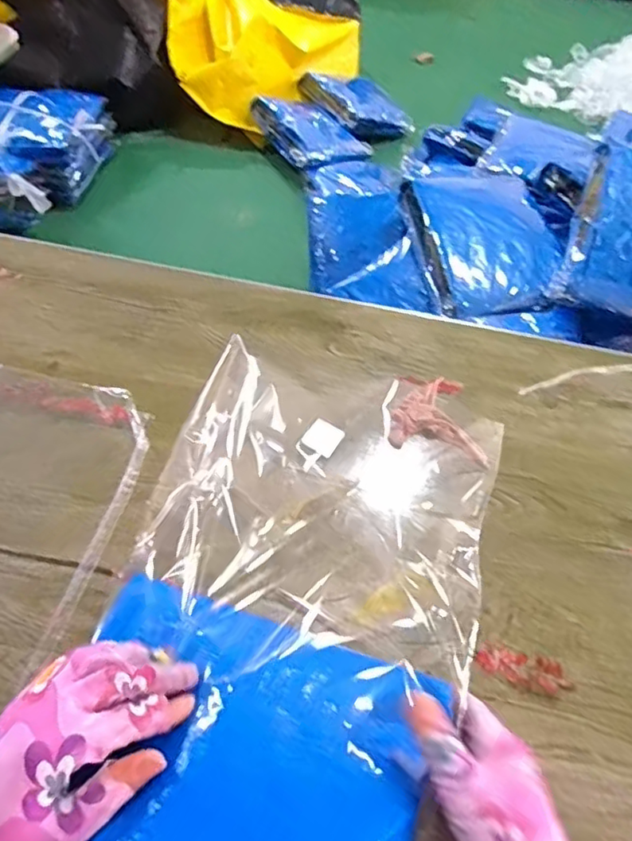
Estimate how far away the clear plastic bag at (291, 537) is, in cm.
47.7
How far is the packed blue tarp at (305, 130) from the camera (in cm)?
167.5
